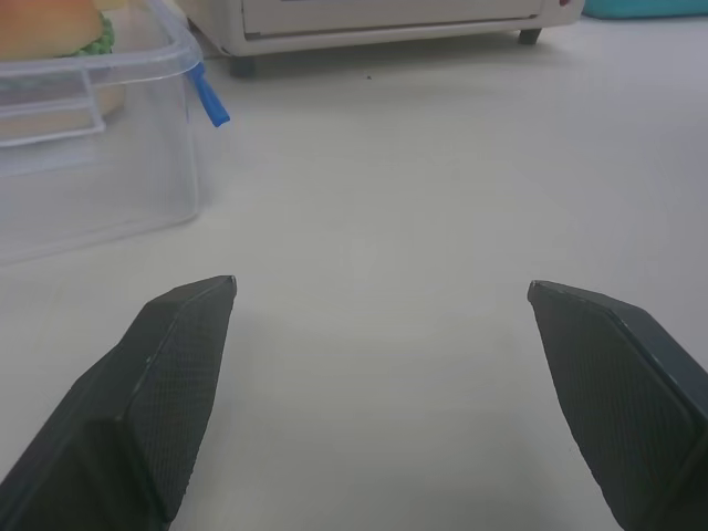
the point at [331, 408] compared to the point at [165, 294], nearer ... The point at [165, 294].
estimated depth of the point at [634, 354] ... 6.6 centimetres.
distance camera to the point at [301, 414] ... 10.2 centimetres.
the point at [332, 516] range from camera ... 8.7 centimetres.
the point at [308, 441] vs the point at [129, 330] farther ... The point at [308, 441].
